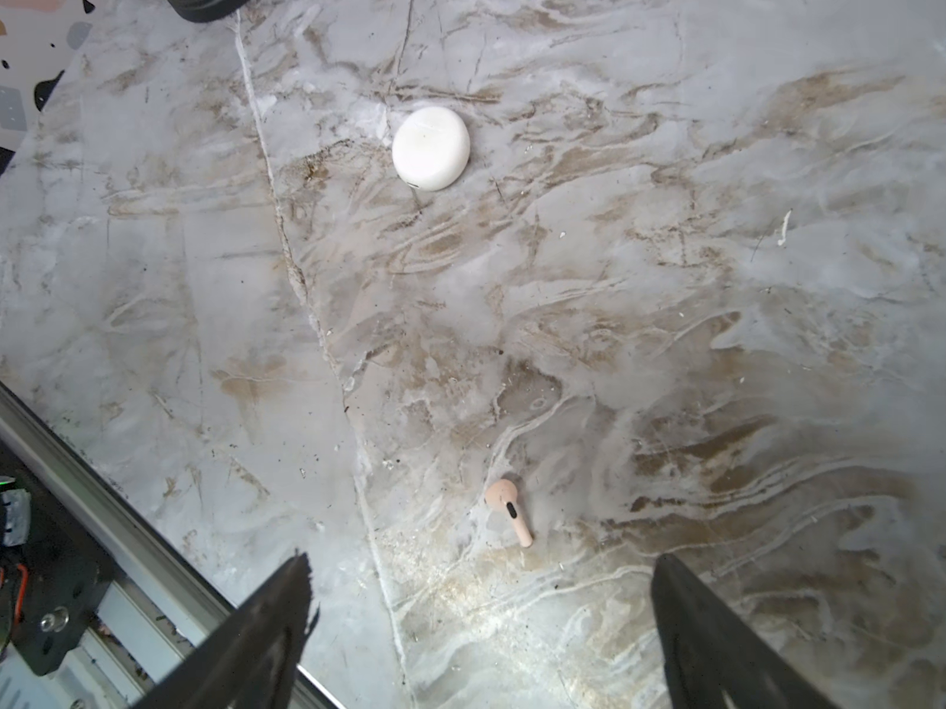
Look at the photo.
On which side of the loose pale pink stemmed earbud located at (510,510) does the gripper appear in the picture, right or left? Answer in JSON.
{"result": "left"}
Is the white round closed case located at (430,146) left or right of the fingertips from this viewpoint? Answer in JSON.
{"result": "left"}
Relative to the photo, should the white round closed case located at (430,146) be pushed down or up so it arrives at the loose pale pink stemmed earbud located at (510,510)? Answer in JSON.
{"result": "down"}
